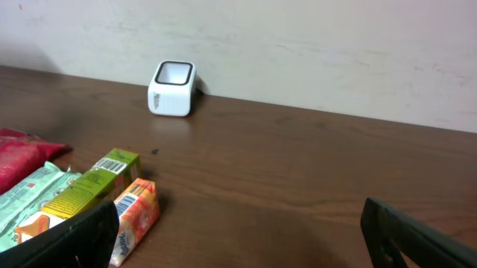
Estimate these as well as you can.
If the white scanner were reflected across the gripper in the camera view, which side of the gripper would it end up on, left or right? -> right
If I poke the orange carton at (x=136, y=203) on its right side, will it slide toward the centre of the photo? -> no
